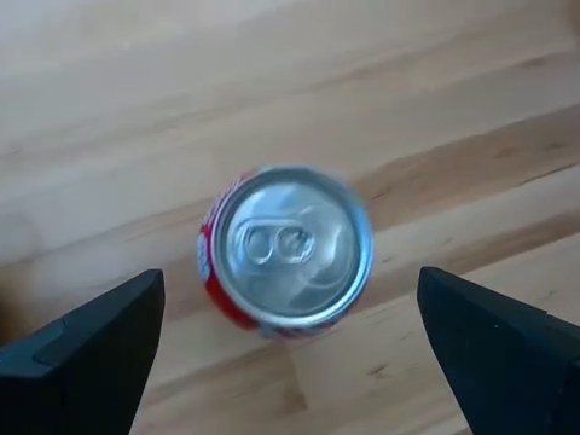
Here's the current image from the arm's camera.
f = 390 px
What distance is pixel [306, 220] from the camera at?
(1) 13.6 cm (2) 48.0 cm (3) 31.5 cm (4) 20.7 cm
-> (1)
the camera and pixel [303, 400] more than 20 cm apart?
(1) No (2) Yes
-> (2)
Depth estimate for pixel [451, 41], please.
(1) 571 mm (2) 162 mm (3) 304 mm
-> (3)
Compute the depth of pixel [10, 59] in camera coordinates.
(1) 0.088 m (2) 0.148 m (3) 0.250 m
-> (3)
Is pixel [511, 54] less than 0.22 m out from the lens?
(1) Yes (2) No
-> (2)
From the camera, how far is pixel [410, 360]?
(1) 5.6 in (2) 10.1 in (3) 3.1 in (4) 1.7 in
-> (2)
